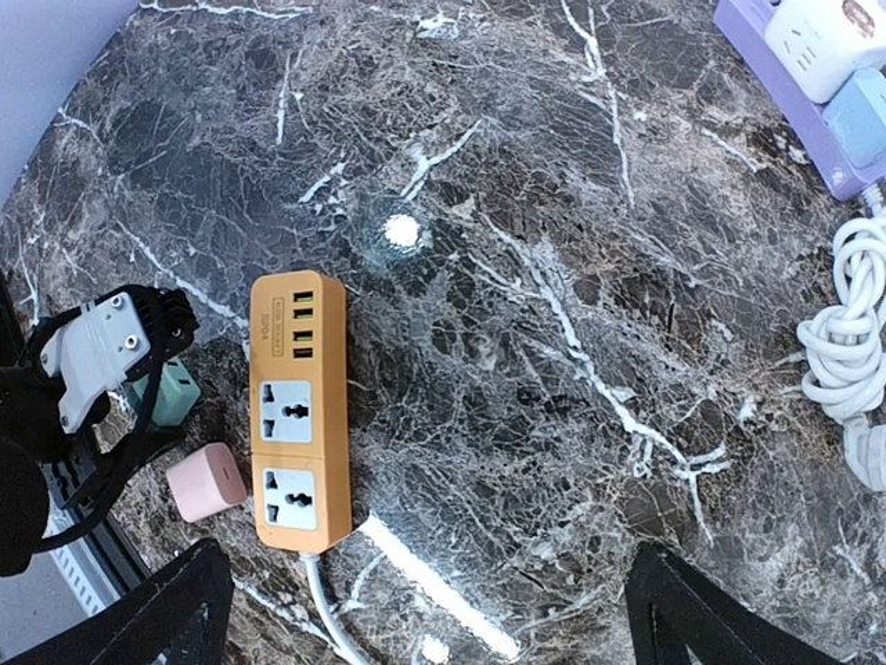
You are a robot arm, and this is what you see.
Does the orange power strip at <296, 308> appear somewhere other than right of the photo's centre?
yes
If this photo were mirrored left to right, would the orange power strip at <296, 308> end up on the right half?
yes
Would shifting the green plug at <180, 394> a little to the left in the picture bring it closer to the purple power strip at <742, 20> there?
no
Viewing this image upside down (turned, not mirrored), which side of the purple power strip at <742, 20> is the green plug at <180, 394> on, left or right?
right
